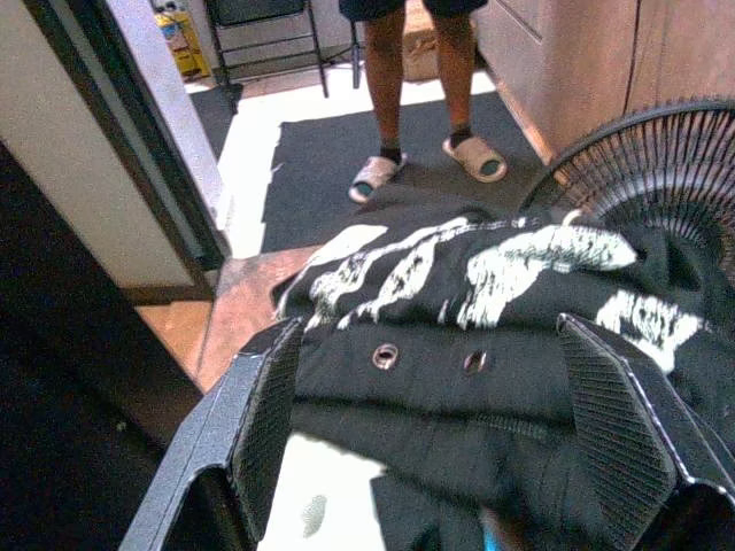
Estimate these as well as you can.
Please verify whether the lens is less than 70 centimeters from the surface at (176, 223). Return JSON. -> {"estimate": false}
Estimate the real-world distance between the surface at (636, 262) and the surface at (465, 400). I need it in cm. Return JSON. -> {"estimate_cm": 10.4}
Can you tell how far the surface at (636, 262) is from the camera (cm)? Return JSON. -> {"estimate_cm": 21.2}
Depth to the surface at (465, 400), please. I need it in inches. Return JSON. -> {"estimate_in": 7.2}
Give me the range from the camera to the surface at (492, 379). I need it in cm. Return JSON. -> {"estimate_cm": 18.0}
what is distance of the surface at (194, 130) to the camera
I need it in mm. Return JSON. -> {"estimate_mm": 1119}
